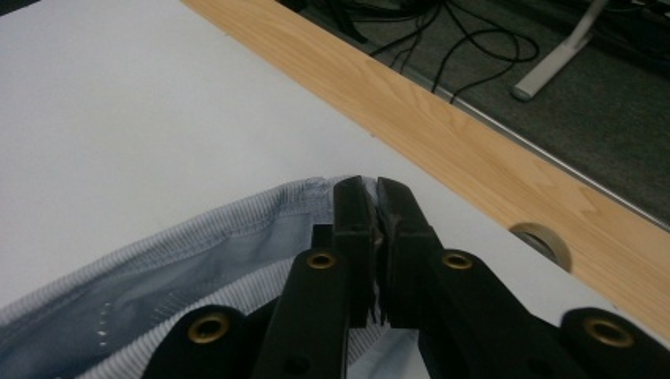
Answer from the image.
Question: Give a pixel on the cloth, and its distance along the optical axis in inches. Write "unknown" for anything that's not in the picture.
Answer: 198,261, 8.5 inches

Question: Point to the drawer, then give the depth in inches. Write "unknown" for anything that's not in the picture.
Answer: unknown

